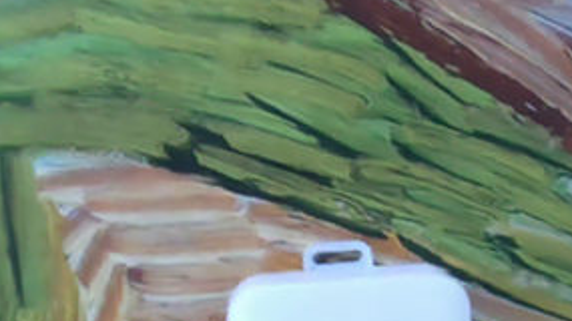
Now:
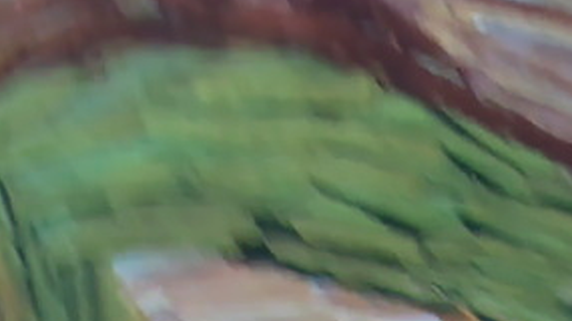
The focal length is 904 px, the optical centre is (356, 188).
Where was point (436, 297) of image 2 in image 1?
[362, 218]
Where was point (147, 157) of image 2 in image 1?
[78, 53]
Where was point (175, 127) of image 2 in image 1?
[110, 25]
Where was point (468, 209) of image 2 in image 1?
[404, 135]
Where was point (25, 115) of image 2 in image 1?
out of view
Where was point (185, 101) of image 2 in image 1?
out of view
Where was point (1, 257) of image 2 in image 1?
out of view
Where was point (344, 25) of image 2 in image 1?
out of view
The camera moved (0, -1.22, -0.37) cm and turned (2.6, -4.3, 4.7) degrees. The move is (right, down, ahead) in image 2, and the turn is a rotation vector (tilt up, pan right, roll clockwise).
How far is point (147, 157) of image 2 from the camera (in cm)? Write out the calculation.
Match in image 1: (78, 53)
Lens distortion: small
With the camera's turn undone = (78, 53) rotated by (-2.6, 4.3, -4.7) degrees = (144, 117)
Shift in y = 117 - 157 = -40 px
Pixels from centre = 117 - 188 = -71 px
Depth = (focal length * move down - pixels from centre * move ahead) / shift = (904 * (-1.22) - (-71) * (-0.37)) / (-40) = (-1102.88 - 26.27) / (-40) = -1129.15 / (-40) = 28.2 cm
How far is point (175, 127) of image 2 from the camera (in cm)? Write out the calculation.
Match in image 1: (110, 25)
Lens distortion: small
With the camera's turn undone = (110, 25) rotated by (-2.6, 4.3, -4.7) degrees = (172, 87)
Shift in y = 87 - 127 = -40 px
Pixels from centre = 87 - 188 = -101 px
Depth = (focal length * move down - pixels from centre * move ahead) / shift = (904 * (-1.22) - (-101) * (-0.37)) / (-40) = (-1102.88 - 37.37) / (-40) = -1140.25 / (-40) = 28.5 cm
